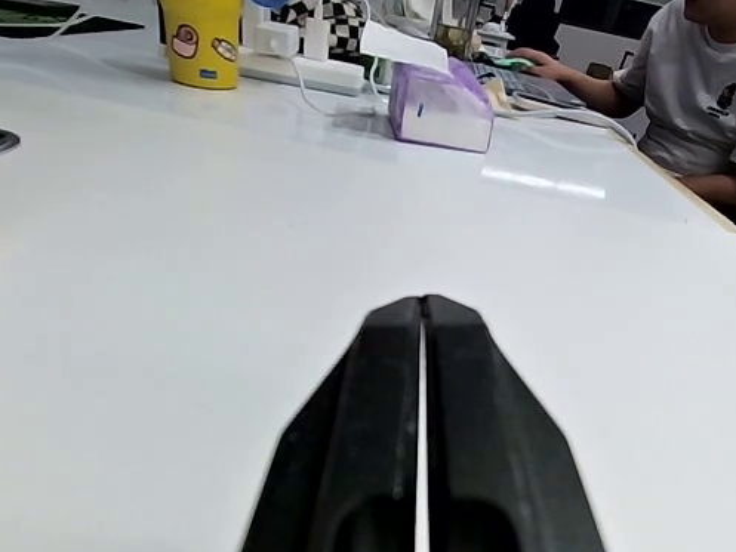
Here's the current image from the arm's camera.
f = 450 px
depth order the point at <231, 304> vs the point at <329, 64> - farther:
the point at <329, 64>
depth order the point at <117, 213> vs the point at <696, 455> - farther:
the point at <117, 213>
depth order the point at <194, 11> vs the point at <5, 199> - farther:
the point at <194, 11>
camera-to-point at <335, 126> distance:
46.9 cm
the point at <5, 199> to the point at <231, 304> straight line:
14.0 cm
